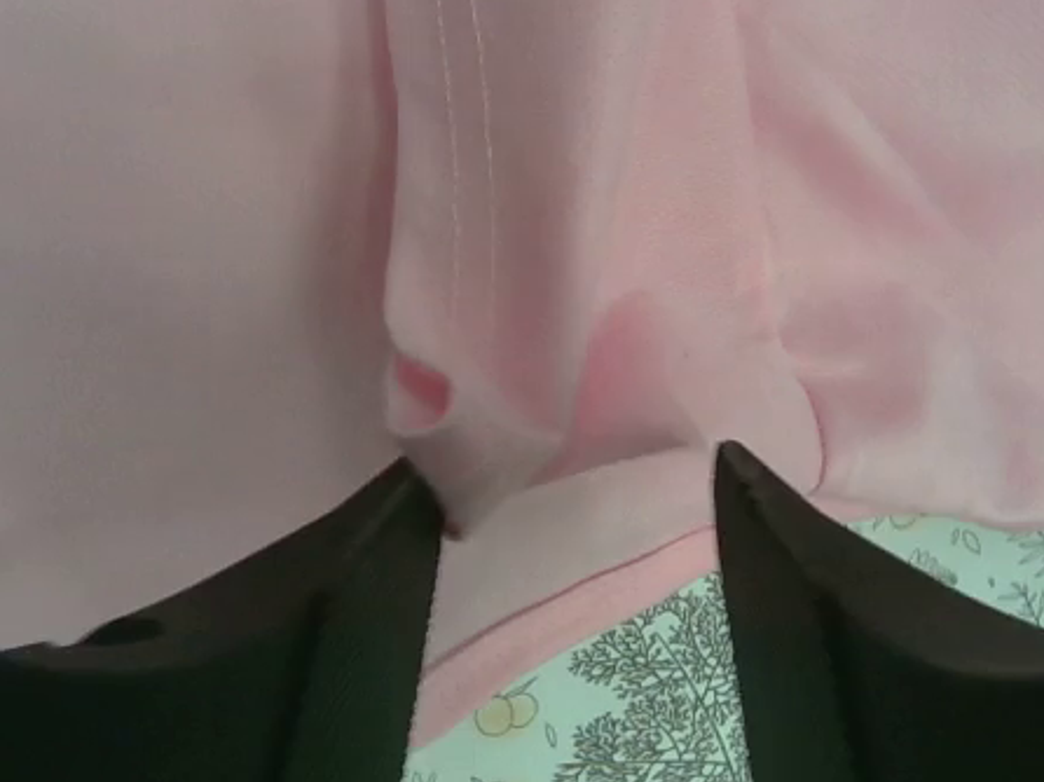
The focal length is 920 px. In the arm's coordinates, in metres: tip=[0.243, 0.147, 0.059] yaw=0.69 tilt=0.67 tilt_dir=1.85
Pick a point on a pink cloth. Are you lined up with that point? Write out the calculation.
Pink cloth: at (656, 134)
Going straight down, the gripper lands at: (513, 378)
Offset right in the picture ≈ 0.026 m
Offset up in the picture ≈ 0.050 m
Picture right, in the arm's axes = (cos(yaw), sin(yaw)) = (cos(0.69), sin(0.69)) = (0.771, 0.637)
Picture up, in the arm's axes = (-sin(yaw), cos(yaw)) = (-0.637, 0.771)
Move = offset right * picture right + offset up * picture up = 0.026 * (0.771, 0.637) + 0.050 * (-0.637, 0.771) = (-0.012, 0.055) m
Target = tip + move = (0.243, 0.147) + (-0.012, 0.055) = (0.231, 0.202) m
Distance to move = sqrt((-0.012)^2 + 0.055^2) = 0.056 m
Lined up (within 0.02 m)? 0.056 >= 0.02, so no
